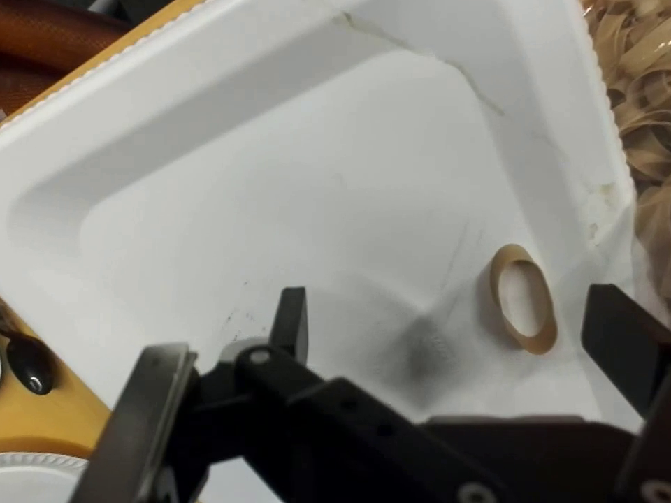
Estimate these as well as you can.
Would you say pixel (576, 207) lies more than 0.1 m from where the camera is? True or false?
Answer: true
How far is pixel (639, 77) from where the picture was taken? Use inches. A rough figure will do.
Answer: Depth: 9 in.
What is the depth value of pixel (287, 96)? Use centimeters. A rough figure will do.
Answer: Its depth is about 20 cm.
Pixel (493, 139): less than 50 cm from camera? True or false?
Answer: true
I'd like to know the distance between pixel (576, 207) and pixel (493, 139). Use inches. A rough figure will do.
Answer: That's roughly 2 in.
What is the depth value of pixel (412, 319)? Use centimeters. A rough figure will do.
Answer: Pixel (412, 319) sits about 24 cm away.
